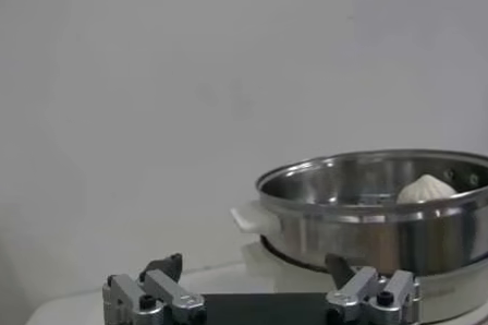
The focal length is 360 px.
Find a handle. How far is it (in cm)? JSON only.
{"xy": [256, 220], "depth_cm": 40.9}
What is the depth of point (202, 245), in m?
0.746
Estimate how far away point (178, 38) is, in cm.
65.2
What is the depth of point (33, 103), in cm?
63.1
